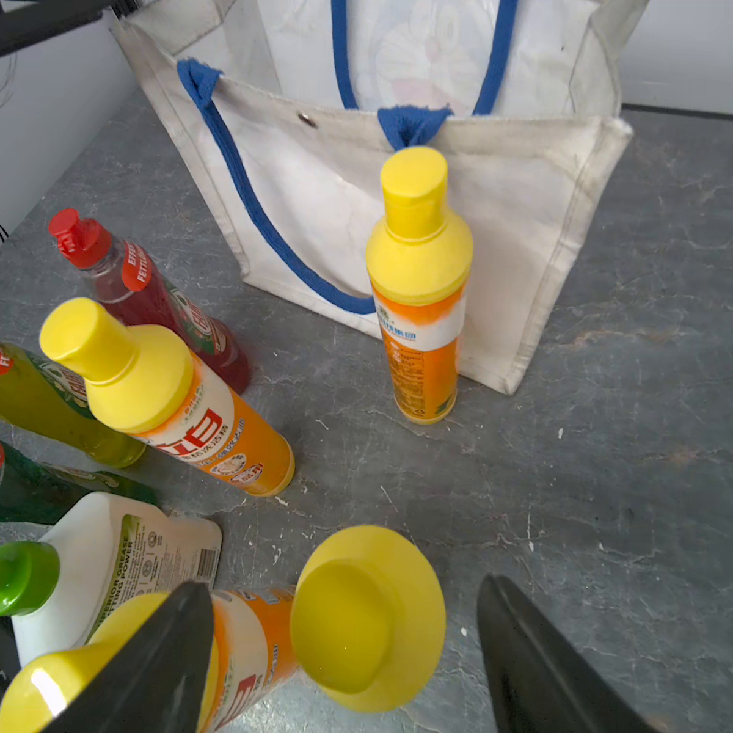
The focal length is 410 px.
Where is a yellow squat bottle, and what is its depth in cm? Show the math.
Location: (419, 253)
Edge pixels: (370, 279), (463, 290)
Apparent size = √((463 − 370)² + (290 − 279)²) = 94 px
True size ≈ 4.6 cm
Depth = focal length × true size / apparent size = 410 × 4.6 / 94 = 20.1 cm
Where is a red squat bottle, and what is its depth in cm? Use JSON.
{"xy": [130, 286], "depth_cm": 28.6}
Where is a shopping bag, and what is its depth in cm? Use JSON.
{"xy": [277, 120], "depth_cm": 25.1}
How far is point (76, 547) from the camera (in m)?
0.219
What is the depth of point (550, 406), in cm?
35.3
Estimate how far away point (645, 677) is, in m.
0.270
